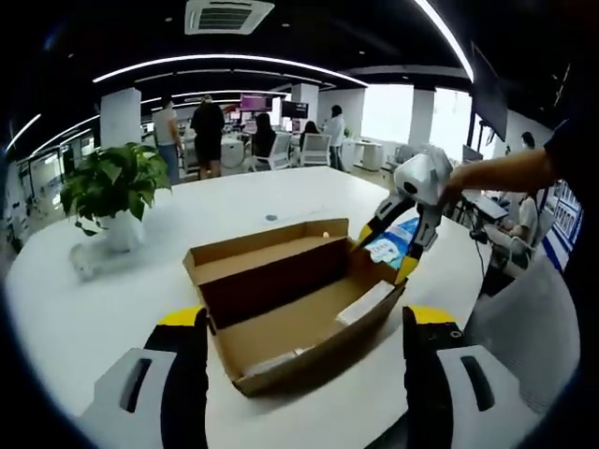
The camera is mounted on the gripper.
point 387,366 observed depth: 22.9 cm
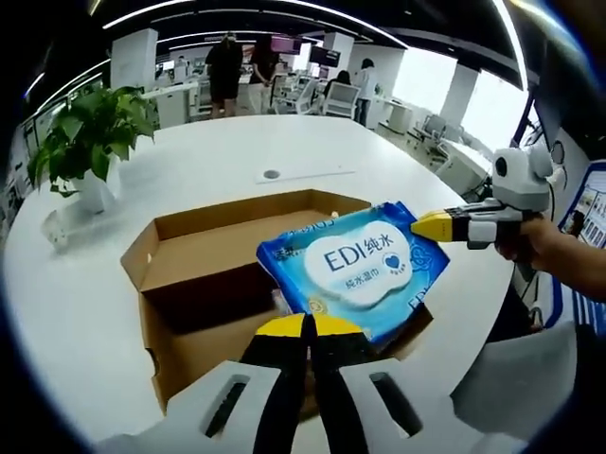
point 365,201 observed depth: 27.8 cm
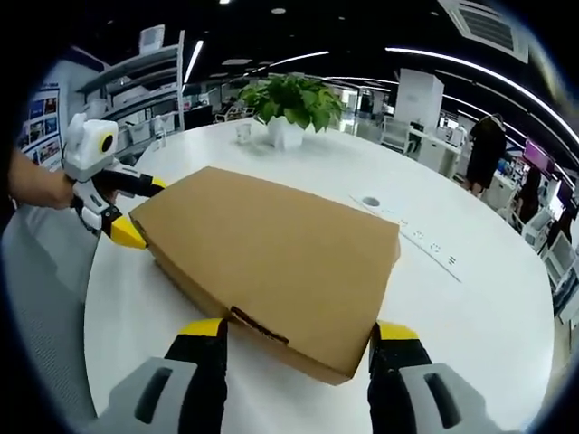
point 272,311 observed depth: 10.2 cm
